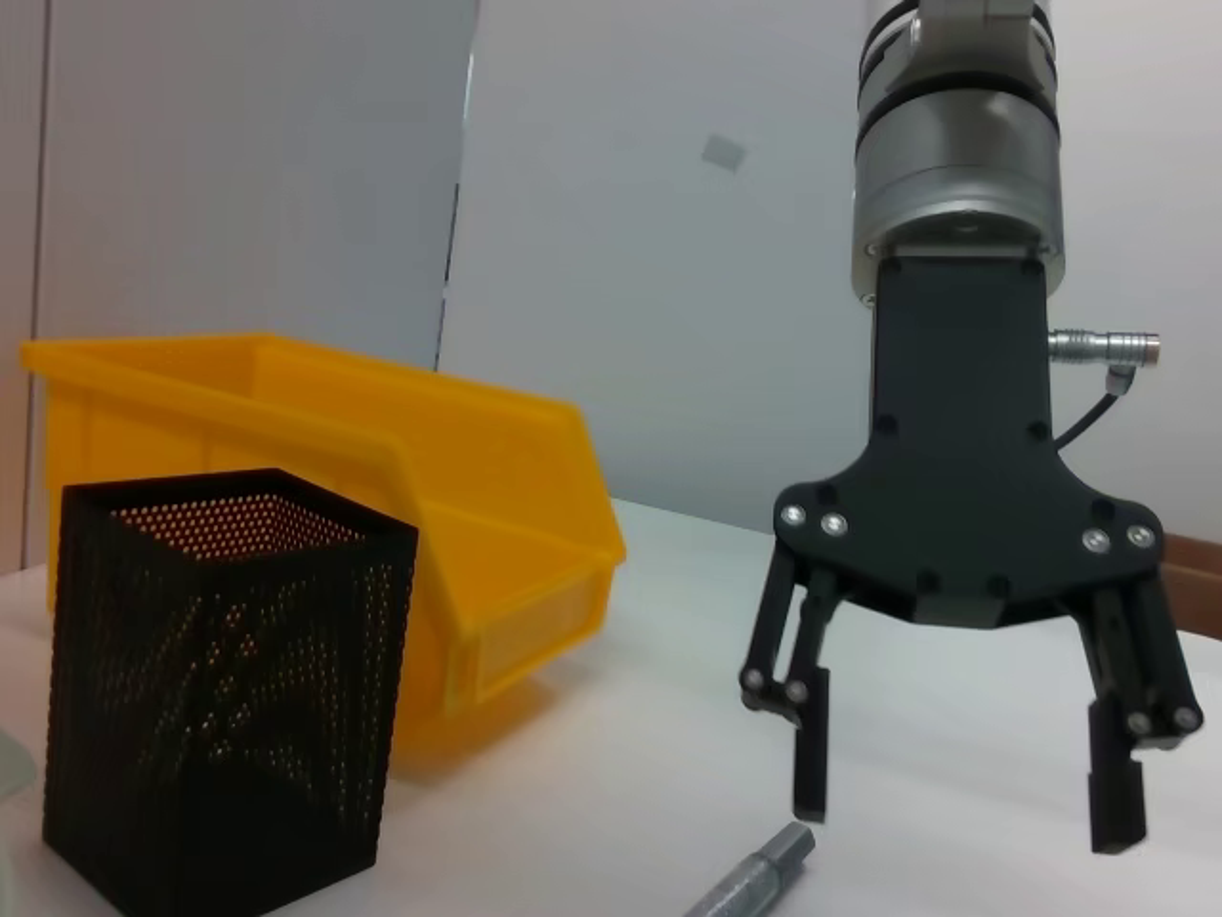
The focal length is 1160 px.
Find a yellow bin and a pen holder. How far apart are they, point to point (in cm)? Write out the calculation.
Yellow bin: at (489, 469), depth ≈ 52.3 cm
Pen holder: at (231, 606), depth ≈ 29.0 cm
Offset across the image ≈ 5.4 cm
Depth offset = 52.3 - 29.0 = 23.3 cm
Straight-line distance = sqrt(offset across the image^2 + depth offset^2) = sqrt(5.4^2 + 23.3^2) = 23.9 cm
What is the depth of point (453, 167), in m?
0.884
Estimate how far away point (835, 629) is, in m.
0.639
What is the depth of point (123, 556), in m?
0.302
